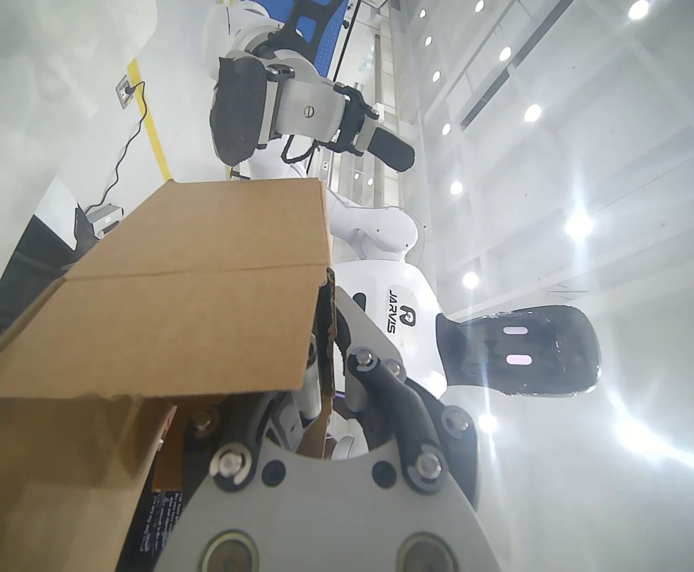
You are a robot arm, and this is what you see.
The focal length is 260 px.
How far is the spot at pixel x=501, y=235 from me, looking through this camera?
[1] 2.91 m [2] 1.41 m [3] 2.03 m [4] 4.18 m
[4]

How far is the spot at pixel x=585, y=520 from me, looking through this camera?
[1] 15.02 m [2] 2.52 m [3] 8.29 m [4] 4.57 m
[2]

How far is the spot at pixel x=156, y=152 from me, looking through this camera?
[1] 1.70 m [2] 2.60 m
[1]

